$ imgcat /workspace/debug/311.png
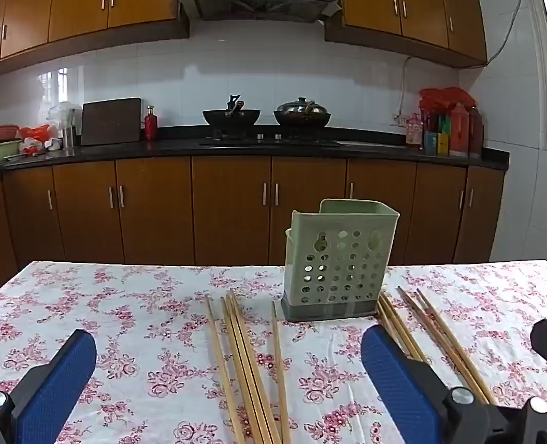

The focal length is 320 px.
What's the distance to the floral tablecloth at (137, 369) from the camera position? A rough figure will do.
~0.3 m
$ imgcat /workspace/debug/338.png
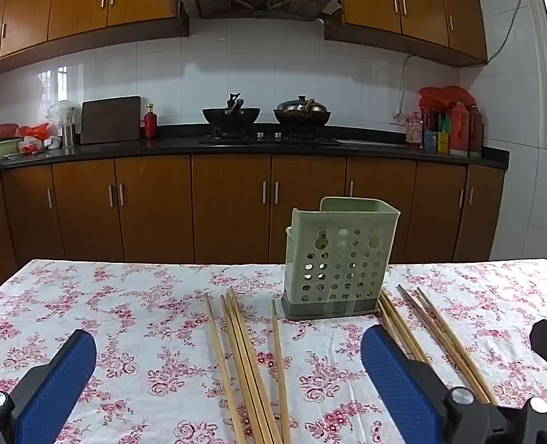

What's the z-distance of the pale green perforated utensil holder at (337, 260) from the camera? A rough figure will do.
~0.4 m
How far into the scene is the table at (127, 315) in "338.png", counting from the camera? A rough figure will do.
~0.4 m
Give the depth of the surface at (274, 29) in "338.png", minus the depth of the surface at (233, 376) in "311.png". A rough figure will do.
1.5 m
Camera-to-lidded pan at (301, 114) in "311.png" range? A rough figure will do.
~1.6 m
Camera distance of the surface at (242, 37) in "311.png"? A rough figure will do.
~1.7 m
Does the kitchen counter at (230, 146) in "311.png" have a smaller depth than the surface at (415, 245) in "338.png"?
yes
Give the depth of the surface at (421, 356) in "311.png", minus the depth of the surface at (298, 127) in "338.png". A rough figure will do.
-1.3 m
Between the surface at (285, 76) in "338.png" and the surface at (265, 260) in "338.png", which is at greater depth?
the surface at (285, 76) in "338.png"
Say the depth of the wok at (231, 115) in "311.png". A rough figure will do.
~1.5 m
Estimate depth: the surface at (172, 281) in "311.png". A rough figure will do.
~0.4 m
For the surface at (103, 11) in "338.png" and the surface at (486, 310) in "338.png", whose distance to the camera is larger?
the surface at (103, 11) in "338.png"
